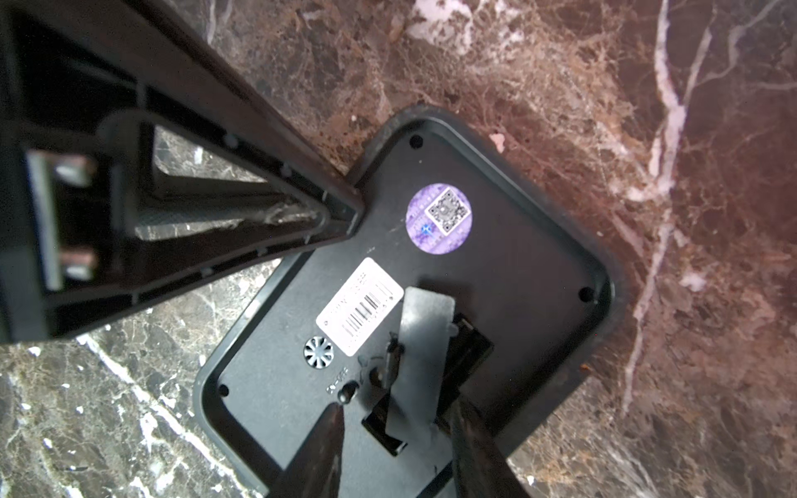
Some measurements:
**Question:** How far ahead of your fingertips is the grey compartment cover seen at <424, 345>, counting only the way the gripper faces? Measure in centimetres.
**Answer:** 1.1

